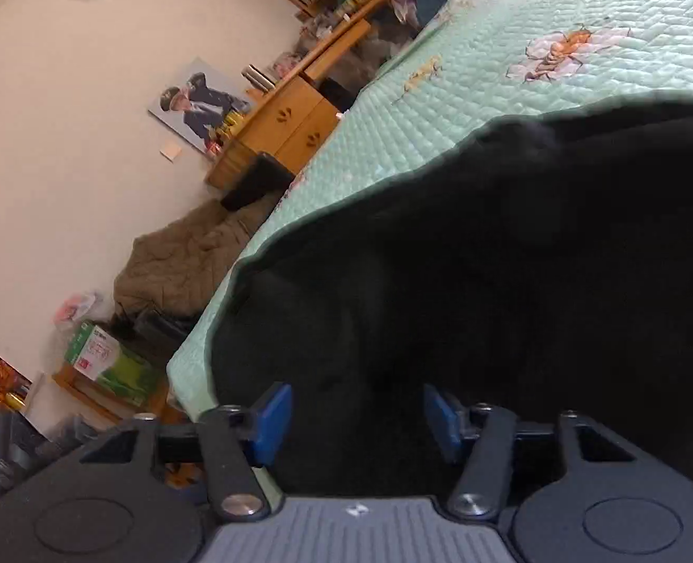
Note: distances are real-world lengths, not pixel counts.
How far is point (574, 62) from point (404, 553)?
1.330 ft

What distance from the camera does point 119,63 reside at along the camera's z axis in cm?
166.4

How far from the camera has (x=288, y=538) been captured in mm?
48

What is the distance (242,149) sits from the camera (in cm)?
149.3

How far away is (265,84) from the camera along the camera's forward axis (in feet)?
6.032

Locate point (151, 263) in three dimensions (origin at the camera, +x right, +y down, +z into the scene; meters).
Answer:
(-0.846, -0.083, 1.564)

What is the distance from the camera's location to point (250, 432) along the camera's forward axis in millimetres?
92

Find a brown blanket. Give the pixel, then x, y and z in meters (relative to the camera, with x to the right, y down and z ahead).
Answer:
(185, 265), at (-0.646, -0.069, 1.494)

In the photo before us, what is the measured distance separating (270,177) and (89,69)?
1.409 metres

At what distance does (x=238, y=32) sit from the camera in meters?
2.036

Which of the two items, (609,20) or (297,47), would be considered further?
(297,47)

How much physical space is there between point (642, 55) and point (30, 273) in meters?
2.127

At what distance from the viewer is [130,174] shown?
1.710 metres

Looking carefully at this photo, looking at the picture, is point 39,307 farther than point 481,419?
Yes

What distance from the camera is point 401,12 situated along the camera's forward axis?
1939 mm

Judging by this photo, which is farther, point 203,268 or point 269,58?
point 269,58

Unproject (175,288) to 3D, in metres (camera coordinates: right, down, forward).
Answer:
(-0.652, 0.024, 1.407)

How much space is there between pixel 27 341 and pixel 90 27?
5.759 feet
